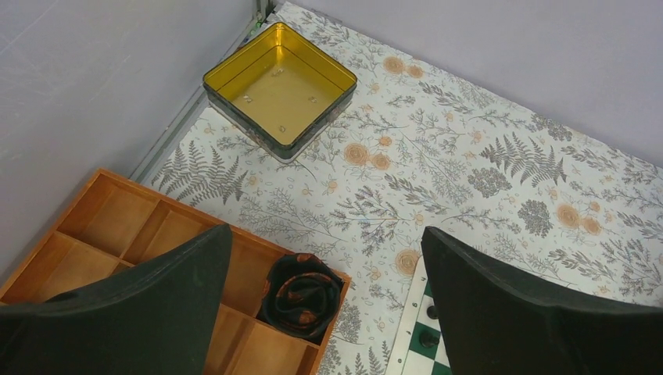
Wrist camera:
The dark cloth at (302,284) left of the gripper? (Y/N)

Y

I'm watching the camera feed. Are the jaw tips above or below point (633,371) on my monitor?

above

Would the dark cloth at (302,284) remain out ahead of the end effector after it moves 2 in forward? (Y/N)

Y

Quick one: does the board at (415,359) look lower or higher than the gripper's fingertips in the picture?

lower

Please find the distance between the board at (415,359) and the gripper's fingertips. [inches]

14.0 in

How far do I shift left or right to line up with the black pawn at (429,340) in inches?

5.0 in right

